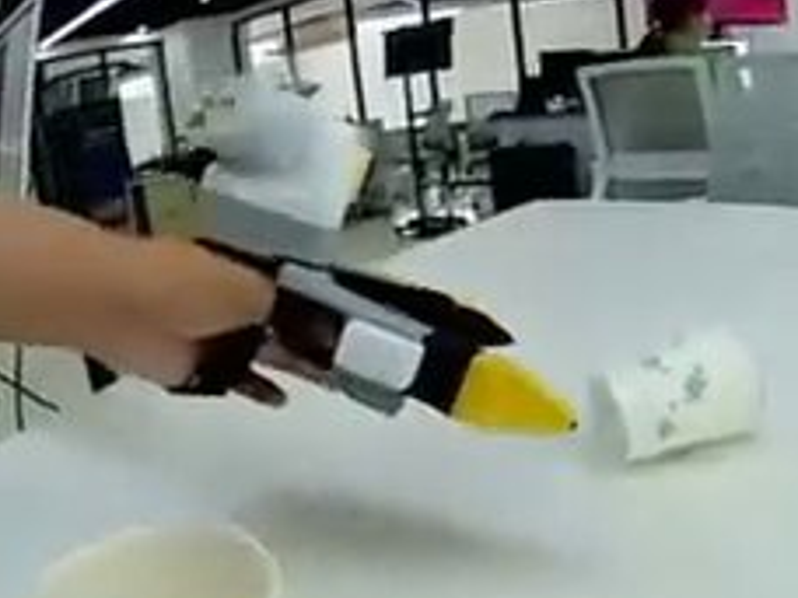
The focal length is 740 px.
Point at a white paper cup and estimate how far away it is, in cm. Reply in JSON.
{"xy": [680, 400], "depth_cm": 38.6}
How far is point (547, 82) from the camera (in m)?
4.60
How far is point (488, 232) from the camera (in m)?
1.06
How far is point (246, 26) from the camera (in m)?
5.21
